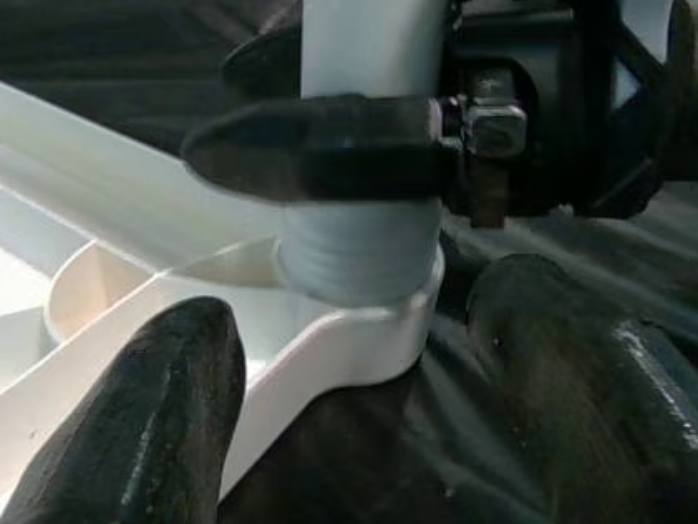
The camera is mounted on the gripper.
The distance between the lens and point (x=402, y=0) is 14.9 cm.
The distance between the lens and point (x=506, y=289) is 9.6 cm.
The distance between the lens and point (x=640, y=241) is 26.6 cm.
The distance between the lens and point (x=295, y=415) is 19.8 cm.
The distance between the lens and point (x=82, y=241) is 20.9 cm.
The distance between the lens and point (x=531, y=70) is 14.6 cm.
